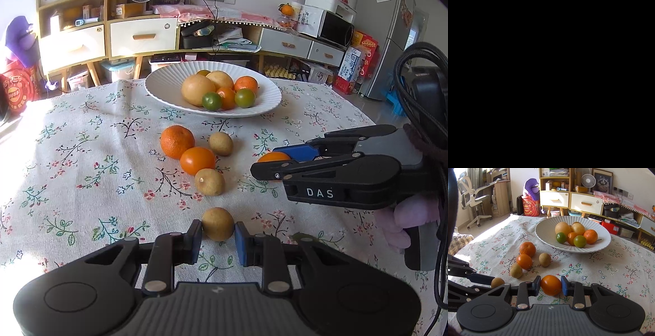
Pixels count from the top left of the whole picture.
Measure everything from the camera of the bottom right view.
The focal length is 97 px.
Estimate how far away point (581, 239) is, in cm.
19.9
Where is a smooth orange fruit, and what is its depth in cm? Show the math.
Pixel: (551, 285)
Edges: (551, 274), (551, 296)
Size in the image = 296 - 274 = 22 px
Real size ≈ 3.2 cm
Depth = focal length × real size / size in the image = 97 × 3.2 / 22 = 14.1 cm
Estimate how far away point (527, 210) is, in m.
1.274
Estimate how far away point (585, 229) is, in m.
0.289
